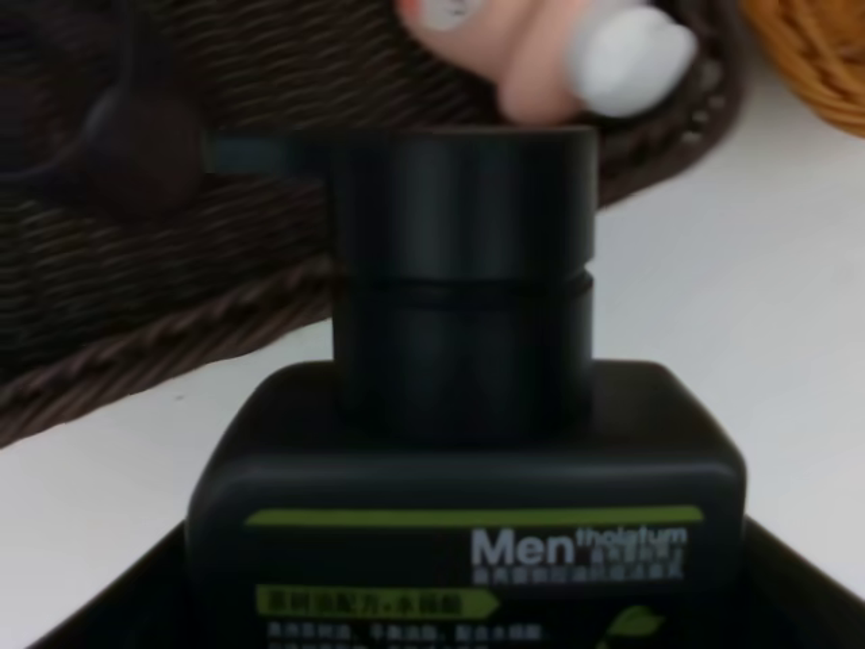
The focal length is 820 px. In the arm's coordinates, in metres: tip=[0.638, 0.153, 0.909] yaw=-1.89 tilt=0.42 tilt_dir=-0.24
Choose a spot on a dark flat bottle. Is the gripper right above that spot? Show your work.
Dark flat bottle: at (466, 460)
Where the gripper would land: (462, 530)
Error right in the image ≈ 0.000 m
Error up in the image ≈ 0.015 m
Image right, in the arm's axes = (cos(yaw), sin(yaw)) = (cos(-1.89), sin(-1.89)) = (-0.314, -0.949)
Image up, in the arm's axes = (-sin(yaw), cos(yaw)) = (0.949, -0.314)
Move = error right × image right + error up × image up = 0.000 × (-0.314, -0.949) + 0.015 × (0.949, -0.314) = (0.014, -0.005) m
Target = tip + move = (0.638, 0.153) + (0.014, -0.005) = (0.652, 0.148) m
Distance to move = √(0.014² + (-0.005)²) = 0.015 m
Lined up (within 0.02 m)? 0.015 < 0.02, so yes
